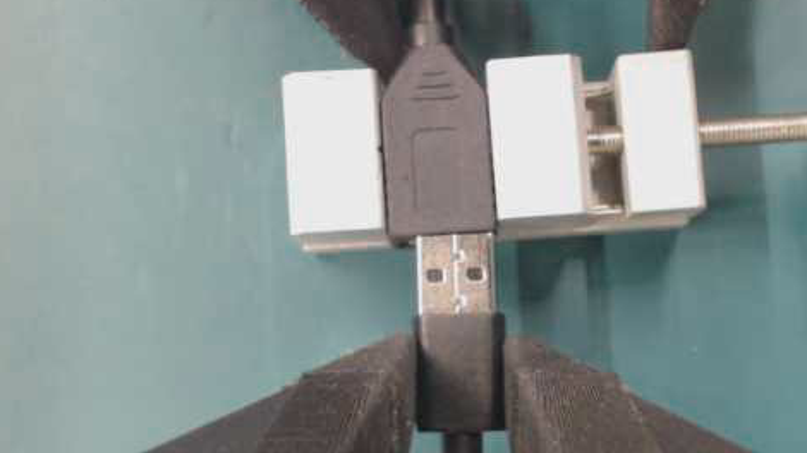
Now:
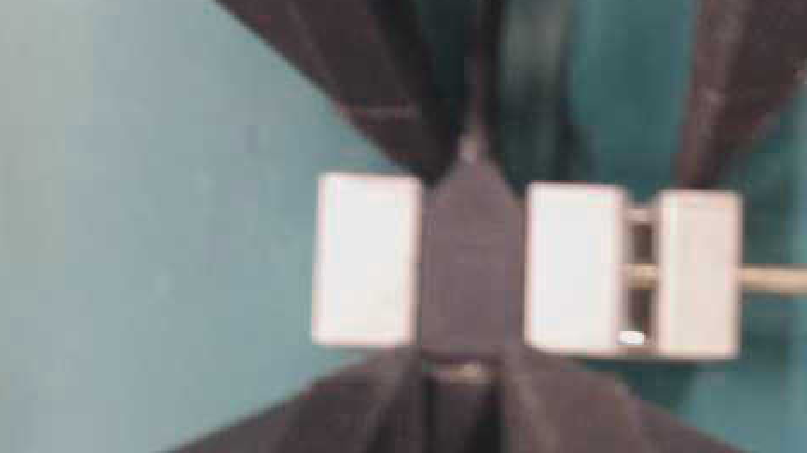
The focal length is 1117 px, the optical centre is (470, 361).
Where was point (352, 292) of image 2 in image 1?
[317, 162]
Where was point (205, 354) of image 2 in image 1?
[184, 253]
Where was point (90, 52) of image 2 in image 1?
out of view
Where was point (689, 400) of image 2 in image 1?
[665, 262]
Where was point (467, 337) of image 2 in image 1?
[434, 196]
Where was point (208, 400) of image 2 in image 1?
[191, 298]
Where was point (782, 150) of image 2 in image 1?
[737, 7]
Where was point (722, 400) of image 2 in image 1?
[697, 259]
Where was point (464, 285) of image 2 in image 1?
[427, 147]
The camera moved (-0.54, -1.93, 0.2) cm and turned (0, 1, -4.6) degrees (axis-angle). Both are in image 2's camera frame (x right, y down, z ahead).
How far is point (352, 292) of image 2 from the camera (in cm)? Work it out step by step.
In image 1: (317, 162)
Lens distortion: small
With the camera's turn undone = (317, 162) rotated by (0, -1, 4.6) degrees = (314, 149)
Disparity in y = 149 - 292 = -143 px
Pixels from centre = 149 - 361 = -212 px
Depth = (focal length * move down - pixels from centre * move ahead) / disparity = (1117 * (-1.93) - (-212) * 0.2) / (-143) = (-2155.81 - (-42.4)) / (-143) = -2113.41 / (-143) = 14.8 cm
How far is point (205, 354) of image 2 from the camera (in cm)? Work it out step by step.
In image 1: (184, 253)
Lens distortion: small
With the camera's turn undone = (184, 253) rotated by (0, -1, 4.6) degrees = (173, 229)
Disparity in y = 229 - 354 = -125 px
Pixels from centre = 229 - 361 = -132 px
Depth = (focal length * move down - pixels from centre * move ahead) / disparity = (1117 * (-1.93) - (-132) * 0.2) / (-125) = (-2155.81 - (-26.4)) / (-125) = -2129.41 / (-125) = 17.0 cm
